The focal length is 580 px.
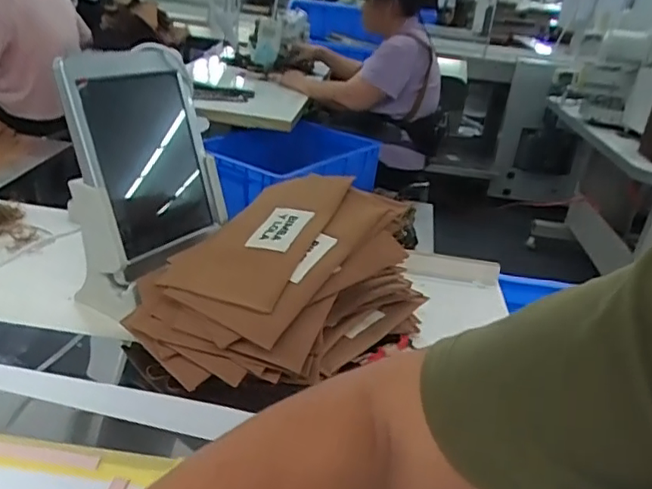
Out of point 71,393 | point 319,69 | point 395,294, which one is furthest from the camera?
point 319,69

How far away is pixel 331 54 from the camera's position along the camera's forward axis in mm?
2484

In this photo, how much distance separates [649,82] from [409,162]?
0.942 metres

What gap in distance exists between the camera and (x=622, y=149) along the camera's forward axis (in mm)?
2088

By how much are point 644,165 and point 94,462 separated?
1.806 m

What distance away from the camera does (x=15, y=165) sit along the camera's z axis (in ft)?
6.575

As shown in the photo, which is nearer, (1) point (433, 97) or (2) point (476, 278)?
(2) point (476, 278)

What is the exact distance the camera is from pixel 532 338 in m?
0.266

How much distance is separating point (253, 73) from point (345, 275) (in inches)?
76.22

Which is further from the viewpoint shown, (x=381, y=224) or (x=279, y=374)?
(x=381, y=224)

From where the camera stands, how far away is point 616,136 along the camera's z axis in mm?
2139

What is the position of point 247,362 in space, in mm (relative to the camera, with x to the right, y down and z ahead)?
(-60, 91, 445)

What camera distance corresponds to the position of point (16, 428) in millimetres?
421

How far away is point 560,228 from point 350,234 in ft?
8.279

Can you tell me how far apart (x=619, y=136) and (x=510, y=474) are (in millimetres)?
2181

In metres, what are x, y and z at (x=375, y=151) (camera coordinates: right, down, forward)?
(0.158, -0.298, 1.838)

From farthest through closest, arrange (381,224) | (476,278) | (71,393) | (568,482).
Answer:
(476,278) → (381,224) → (71,393) → (568,482)

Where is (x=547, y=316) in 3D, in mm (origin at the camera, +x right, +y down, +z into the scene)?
(103, 33, 268)

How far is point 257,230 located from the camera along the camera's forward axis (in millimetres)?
513

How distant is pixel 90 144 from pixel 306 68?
1.787 m

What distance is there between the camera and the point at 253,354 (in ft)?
1.445

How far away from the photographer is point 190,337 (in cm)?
45.6

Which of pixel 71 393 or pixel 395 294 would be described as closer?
pixel 71 393
